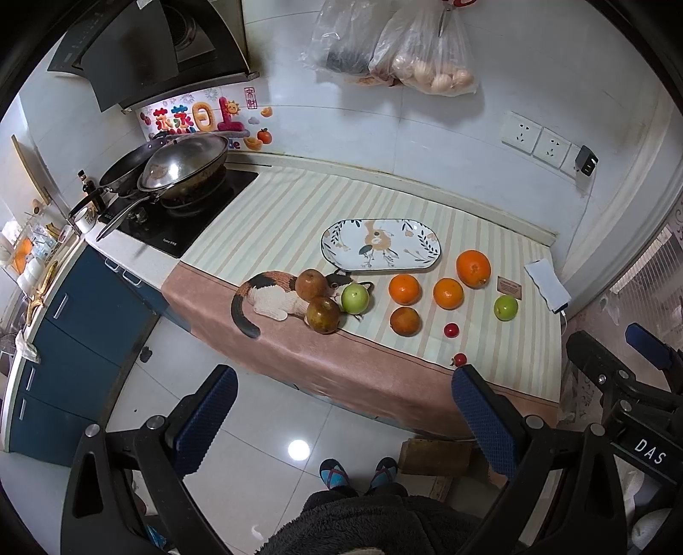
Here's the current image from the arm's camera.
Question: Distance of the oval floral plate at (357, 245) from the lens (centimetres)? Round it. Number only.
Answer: 61

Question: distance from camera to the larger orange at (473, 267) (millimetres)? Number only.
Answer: 508

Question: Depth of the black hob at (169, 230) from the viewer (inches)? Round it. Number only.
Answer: 26

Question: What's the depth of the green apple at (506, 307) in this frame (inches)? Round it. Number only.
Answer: 19

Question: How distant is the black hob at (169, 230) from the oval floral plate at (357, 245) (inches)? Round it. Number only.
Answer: 23

